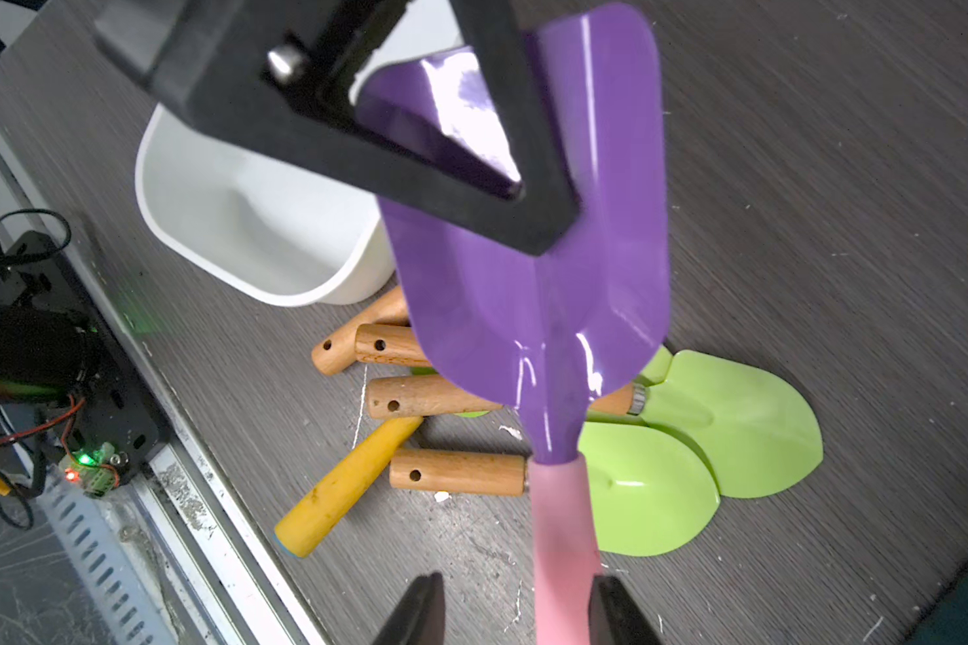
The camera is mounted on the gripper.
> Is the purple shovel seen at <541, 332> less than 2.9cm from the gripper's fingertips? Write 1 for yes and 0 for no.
0
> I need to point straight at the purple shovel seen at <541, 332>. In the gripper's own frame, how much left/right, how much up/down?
right by 0.3cm; up by 3.7cm
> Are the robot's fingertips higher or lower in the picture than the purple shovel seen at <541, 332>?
lower
